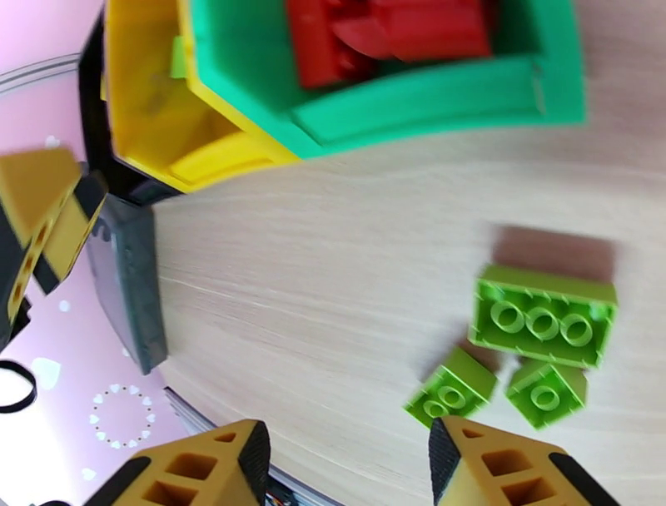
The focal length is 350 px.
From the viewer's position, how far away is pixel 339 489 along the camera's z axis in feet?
1.10

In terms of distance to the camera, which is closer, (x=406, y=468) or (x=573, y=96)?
(x=573, y=96)

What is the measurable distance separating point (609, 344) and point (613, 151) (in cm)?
8.8

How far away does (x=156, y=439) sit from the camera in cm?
65.6

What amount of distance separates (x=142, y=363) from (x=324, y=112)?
0.50 metres

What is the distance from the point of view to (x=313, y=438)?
31.5 centimetres

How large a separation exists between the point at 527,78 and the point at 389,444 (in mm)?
260

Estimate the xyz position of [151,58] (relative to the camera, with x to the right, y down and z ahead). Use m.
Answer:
(-0.134, -0.142, 0.182)

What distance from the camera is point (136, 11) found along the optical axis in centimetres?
16.1

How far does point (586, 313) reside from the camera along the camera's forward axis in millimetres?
113

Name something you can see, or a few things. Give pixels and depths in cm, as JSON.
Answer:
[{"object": "table", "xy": [316, 274], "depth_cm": 22.6}]

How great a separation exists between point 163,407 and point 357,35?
0.82 meters

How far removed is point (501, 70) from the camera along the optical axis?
3.25 inches

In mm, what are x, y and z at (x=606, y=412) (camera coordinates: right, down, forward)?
(142, 81, 132)

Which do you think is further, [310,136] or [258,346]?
[258,346]

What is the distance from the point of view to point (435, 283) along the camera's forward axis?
175 millimetres

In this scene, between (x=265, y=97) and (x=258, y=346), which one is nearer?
(x=265, y=97)

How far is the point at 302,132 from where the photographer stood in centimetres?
13.3
